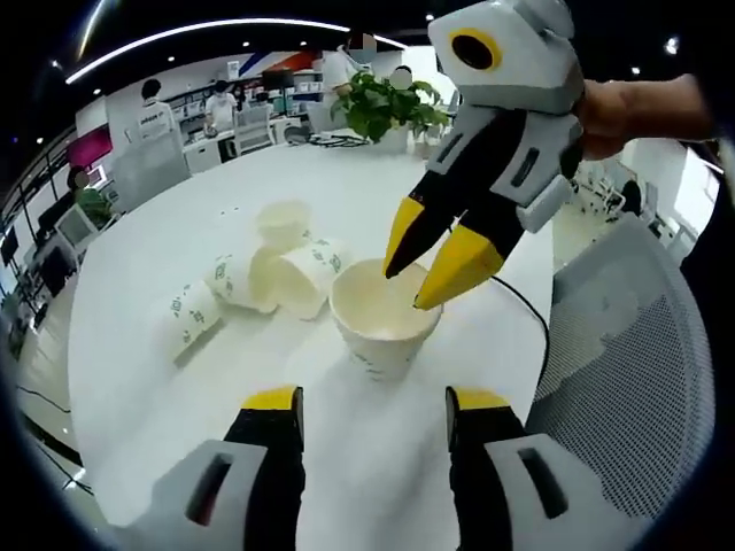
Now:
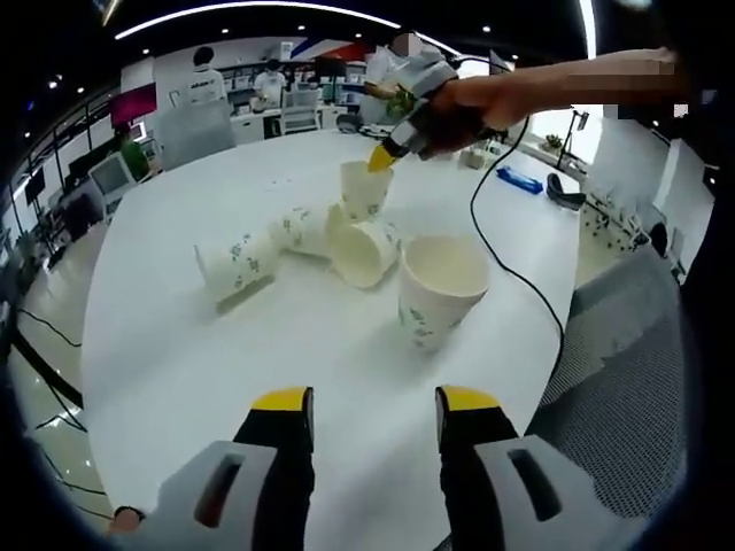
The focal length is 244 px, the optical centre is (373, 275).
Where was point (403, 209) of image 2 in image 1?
[354, 219]
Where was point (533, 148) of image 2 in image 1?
hidden
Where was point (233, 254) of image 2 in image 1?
[174, 310]
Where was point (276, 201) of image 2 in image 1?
[223, 234]
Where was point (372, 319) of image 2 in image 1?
[326, 355]
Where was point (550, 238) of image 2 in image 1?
hidden
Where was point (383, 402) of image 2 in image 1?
[347, 446]
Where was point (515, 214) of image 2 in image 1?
hidden
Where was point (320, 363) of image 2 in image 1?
hidden
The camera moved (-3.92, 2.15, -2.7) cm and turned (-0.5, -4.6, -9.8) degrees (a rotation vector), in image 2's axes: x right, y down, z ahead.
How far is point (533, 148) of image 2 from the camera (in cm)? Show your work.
In image 1: hidden, so can't triangulate
Depth by eye ≈ 259.9 cm
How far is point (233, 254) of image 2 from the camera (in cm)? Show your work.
In image 1: (174, 310)
Lens distortion: too large to triangulate
Depth by eye ≈ 22.3 cm
